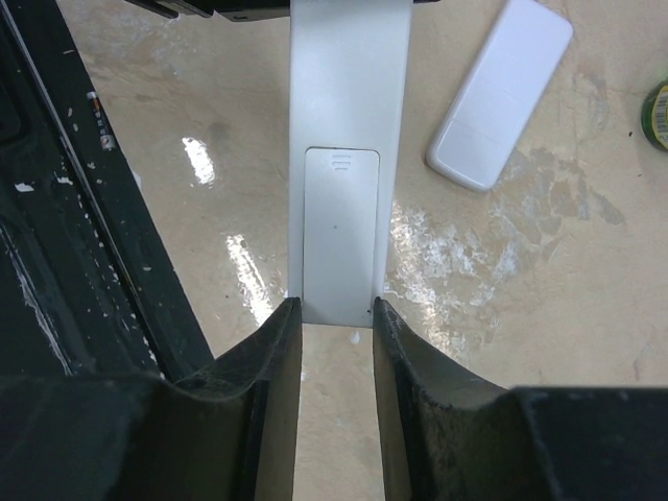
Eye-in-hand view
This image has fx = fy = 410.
depth reading for the white remote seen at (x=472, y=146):
290 millimeters
the white remote lateral offset from jaws:
right 93 millimeters
